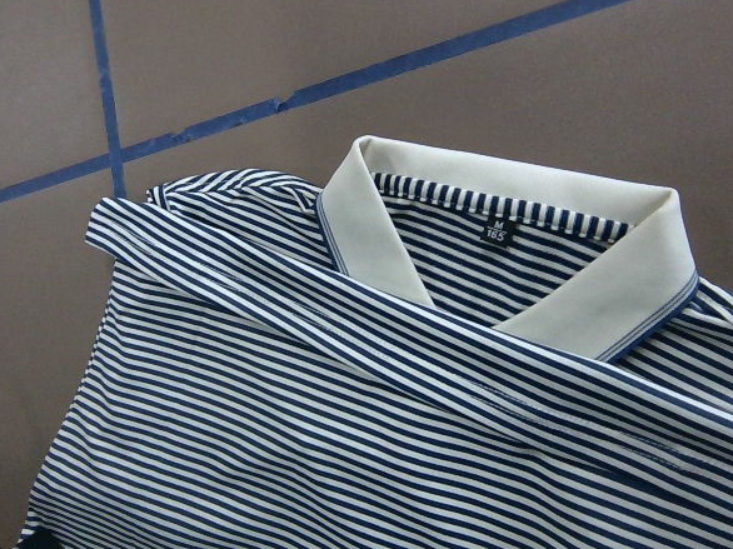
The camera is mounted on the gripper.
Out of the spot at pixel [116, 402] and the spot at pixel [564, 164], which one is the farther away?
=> Of the spot at pixel [116, 402] and the spot at pixel [564, 164], the camera is farther from the spot at pixel [116, 402].
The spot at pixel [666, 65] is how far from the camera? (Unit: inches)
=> Looking through the camera, the spot at pixel [666, 65] is about 10.6 in away.
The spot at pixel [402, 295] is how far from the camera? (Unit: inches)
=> The range from the camera to the spot at pixel [402, 295] is 11.6 in.
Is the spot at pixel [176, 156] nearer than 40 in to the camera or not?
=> yes
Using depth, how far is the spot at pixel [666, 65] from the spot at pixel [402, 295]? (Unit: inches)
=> A straight line from the spot at pixel [666, 65] to the spot at pixel [402, 295] would be 6.5 in long.
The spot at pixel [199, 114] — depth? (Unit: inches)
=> The camera sees the spot at pixel [199, 114] at a depth of 14.0 in.
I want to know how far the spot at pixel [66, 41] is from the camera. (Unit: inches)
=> The spot at pixel [66, 41] lies at roughly 15.6 in from the camera.
